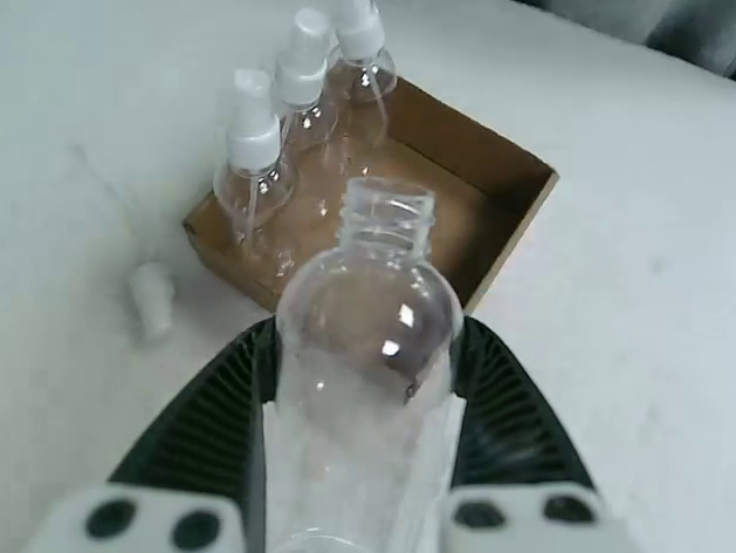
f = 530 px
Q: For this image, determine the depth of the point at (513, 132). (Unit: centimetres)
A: 41.1
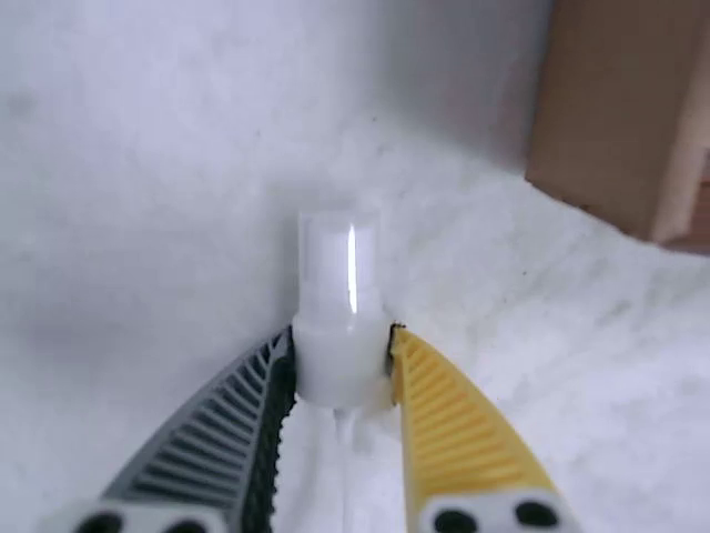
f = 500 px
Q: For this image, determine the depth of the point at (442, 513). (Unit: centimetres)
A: 7.2
